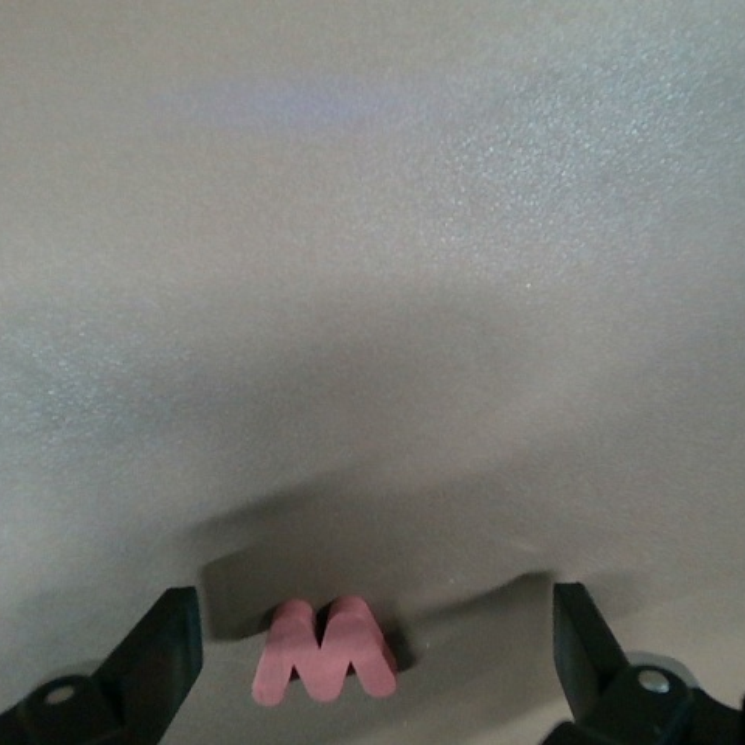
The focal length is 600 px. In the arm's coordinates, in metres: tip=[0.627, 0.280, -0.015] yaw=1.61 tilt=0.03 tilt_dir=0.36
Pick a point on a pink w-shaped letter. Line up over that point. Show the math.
Pink w-shaped letter: at (325, 649)
Going straight down, the gripper lands at: (378, 593)
Offset right in the image ≈ -0.012 m
Offset up in the image ≈ -0.005 m
Image right, in the arm's axes = (cos(yaw), sin(yaw)) = (cos(1.61), sin(1.61)) = (-0.039, 0.999)
Image up, in the arm's axes = (-sin(yaw), cos(yaw)) = (-0.999, -0.039)
Move = offset right × image right + offset up × image up = -0.012 × (-0.039, 0.999) + (-0.005) × (-0.999, -0.039) = (0.005, -0.012) m
Target = tip + move = (0.627, 0.280) + (0.005, -0.012) = (0.632, 0.268) m
Distance to move = √(0.005² + (-0.012)²) = 0.013 m
Lined up before moving (within 0.02 m)? 0.013 < 0.02, so yes
